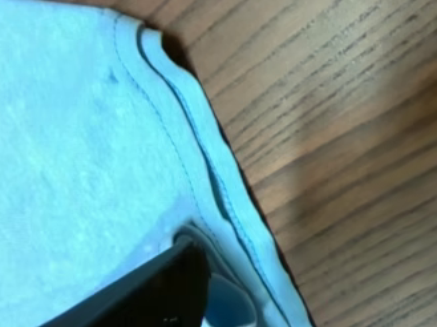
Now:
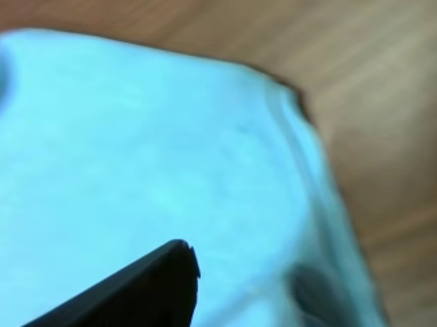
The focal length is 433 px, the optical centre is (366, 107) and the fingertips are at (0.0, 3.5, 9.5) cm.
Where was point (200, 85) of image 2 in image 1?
[59, 33]
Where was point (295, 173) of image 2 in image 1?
[176, 123]
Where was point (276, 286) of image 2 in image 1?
[173, 244]
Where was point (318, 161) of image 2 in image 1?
[202, 111]
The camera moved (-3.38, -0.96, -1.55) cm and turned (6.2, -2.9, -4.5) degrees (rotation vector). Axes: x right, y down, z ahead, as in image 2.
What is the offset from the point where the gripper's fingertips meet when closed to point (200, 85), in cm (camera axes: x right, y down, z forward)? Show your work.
Same point in image 1: (59, 33)
Lens distortion: small
Without the rotation = (59, 33) rotated by (-6.2, 2.9, 4.5) degrees = (100, 60)
Shift in x = 100 − 200 = -100 px
Pixels from centre = 100 − 366 = -266 px
Depth = (focal length × move right − pixels from centre × move ahead) / shift = (433 × (-3.38) − (-266) × (-1.55)) / (-100) = (-1463.54 − 412.3) / (-100) = -1875.84 / (-100) = 18.8 cm
Right of the camera = (x − centre x) × depth / focal length = (200 − 366) × 18.8 / 433 = -7.2 cm
Down from the camera = (y − centre y) × depth / focal length = (85 − 107) × 18.8 / 433 = -1.0 cm
Offset = (right, down, depth) − fingertips = (-7.2, -1.0, 18.8) − (0.0, 3.5, 9.5) = (-7.2, -4.5, 9.3) cm
Would closing now pinch that exact spot? no
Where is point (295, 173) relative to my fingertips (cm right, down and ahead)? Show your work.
Same point in image 1: (176, 123)
Lens distortion: small
Without the rotation = (176, 123) rotated by (-6.2, 2.9, 4.5) degrees = (198, 155)
Shift in x = 198 − 295 = -97 px
Pixels from centre = 198 − 366 = -168 px
Depth = (focal length × move right − pixels from centre × move ahead) / shift = (433 × (-3.38) − (-168) × (-1.55)) / (-97) = (-1463.54 − 260.4) / (-97) = -1723.94 / (-97) = 17.8 cm
Right of the camera = (x − centre x) × depth / focal length = (295 − 366) × 17.8 / 433 = -2.9 cm
Down from the camera = (y − centre y) × depth / focal length = (173 − 107) × 17.8 / 433 = 2.7 cm
Offset = (right, down, depth) − fingertips = (-2.9, 2.7, 17.8) − (0.0, 3.5, 9.5) = (-2.9, -0.8, 8.3) cm
Would closing now pinch that exact spot? no
